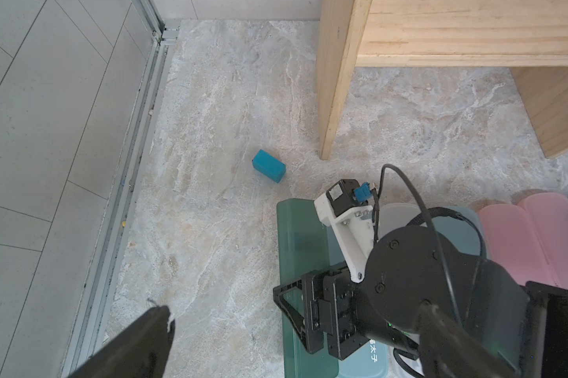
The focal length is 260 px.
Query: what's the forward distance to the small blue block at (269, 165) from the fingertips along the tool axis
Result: 311 millimeters.
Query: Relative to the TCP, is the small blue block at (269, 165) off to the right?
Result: Nope.
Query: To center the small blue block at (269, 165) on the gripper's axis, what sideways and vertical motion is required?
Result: Left by 40 millimeters and down by 99 millimeters.
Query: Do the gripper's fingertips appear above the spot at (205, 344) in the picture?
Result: Yep.
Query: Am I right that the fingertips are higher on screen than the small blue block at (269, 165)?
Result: Nope.
